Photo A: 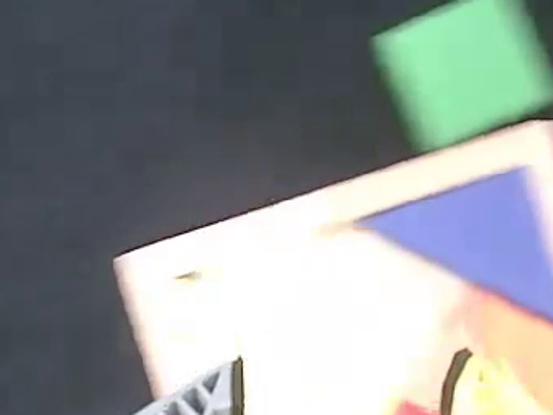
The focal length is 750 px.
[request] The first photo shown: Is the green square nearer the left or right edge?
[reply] right
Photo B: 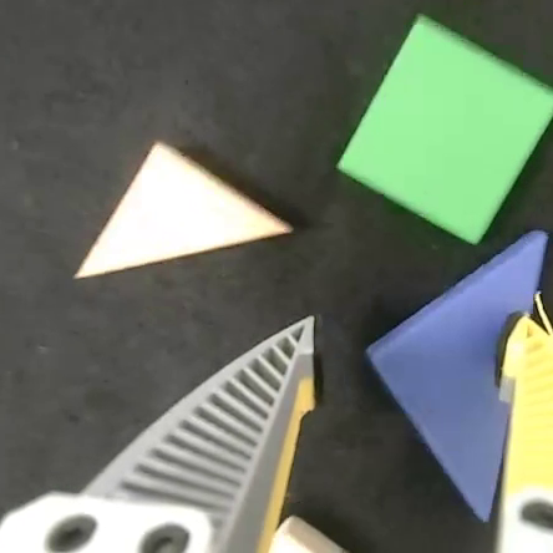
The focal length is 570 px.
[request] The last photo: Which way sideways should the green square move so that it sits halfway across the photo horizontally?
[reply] left
